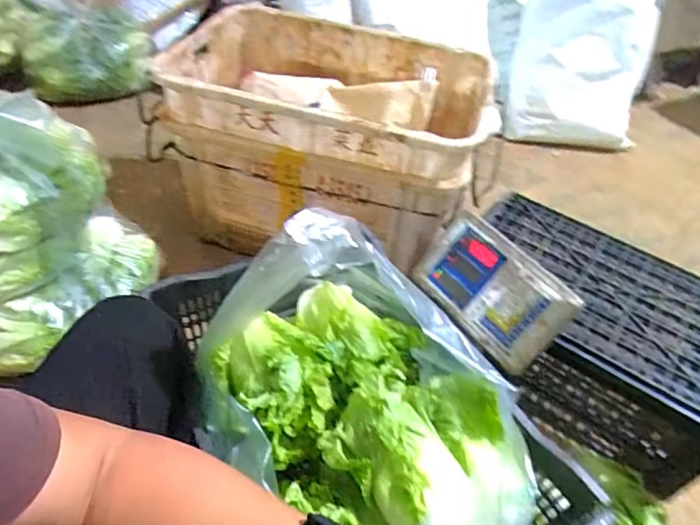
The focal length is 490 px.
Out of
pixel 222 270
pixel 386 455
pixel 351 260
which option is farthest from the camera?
pixel 222 270

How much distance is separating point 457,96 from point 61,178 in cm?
93.0

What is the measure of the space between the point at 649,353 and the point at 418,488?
567mm

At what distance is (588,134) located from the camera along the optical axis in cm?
181.3

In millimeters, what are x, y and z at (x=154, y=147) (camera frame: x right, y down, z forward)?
(-454, -264, 1149)

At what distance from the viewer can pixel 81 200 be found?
935mm

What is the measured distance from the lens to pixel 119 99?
5.230 feet

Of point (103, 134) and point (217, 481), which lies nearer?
point (217, 481)

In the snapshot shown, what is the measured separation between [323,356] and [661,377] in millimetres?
604

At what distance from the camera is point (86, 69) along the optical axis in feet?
5.283

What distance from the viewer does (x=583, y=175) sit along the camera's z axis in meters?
1.660

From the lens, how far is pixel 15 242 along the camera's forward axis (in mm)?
821

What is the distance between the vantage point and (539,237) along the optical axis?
1099mm

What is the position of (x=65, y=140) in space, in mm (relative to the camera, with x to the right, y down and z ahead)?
(-549, -233, 958)

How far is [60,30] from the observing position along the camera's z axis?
62.65 inches

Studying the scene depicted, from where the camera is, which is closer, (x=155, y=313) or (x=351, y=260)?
(x=351, y=260)

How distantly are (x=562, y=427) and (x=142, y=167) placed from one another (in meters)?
1.128

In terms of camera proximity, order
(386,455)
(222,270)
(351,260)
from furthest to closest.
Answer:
(222,270), (386,455), (351,260)

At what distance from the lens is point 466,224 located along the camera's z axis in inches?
31.79

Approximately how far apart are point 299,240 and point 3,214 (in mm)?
593

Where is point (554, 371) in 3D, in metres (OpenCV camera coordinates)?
(0.410, 0.219, 0.982)

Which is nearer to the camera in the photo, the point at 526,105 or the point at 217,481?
the point at 217,481

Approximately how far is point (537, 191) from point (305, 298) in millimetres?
1088
